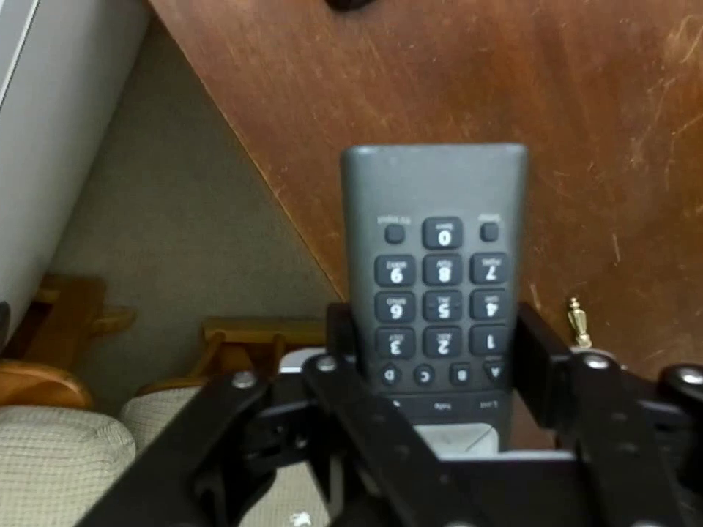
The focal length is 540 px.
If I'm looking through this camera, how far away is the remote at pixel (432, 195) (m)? Roughly 0.143m from the viewpoint.
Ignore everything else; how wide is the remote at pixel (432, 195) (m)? 0.046m
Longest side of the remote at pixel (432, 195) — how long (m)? Probably 0.079m.
